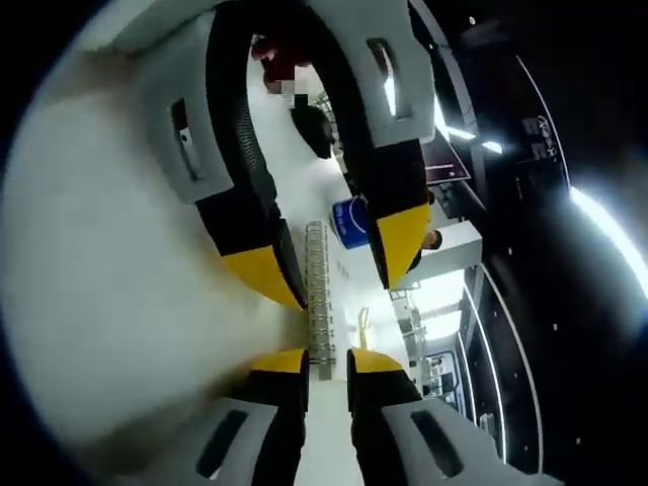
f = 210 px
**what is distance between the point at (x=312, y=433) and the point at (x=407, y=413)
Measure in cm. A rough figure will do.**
10 cm.

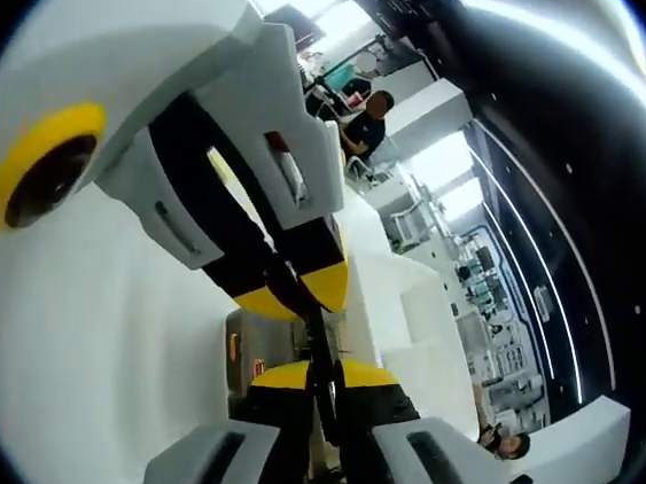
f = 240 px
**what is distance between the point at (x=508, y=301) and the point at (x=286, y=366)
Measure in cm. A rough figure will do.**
553 cm.

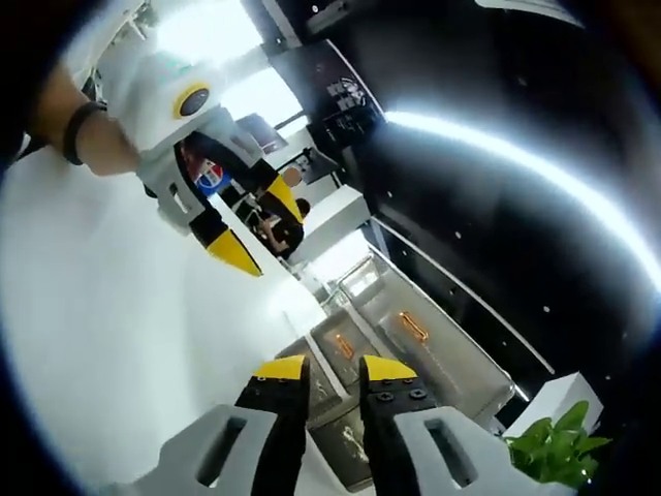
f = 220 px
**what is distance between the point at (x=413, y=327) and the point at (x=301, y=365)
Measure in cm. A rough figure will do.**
12 cm.

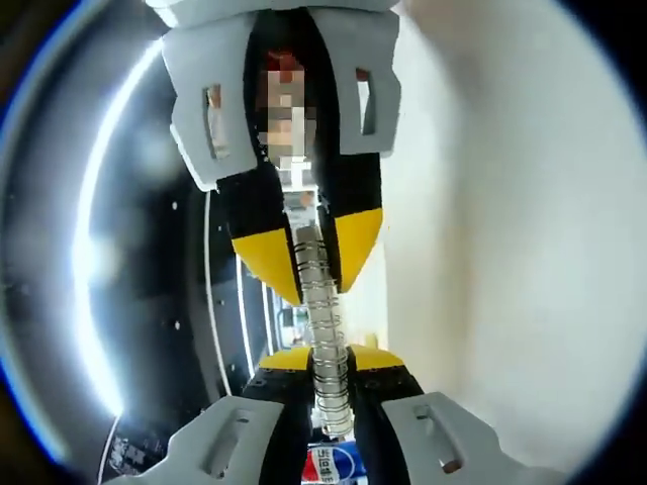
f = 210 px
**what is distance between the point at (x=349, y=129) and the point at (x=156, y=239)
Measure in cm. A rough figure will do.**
301 cm.

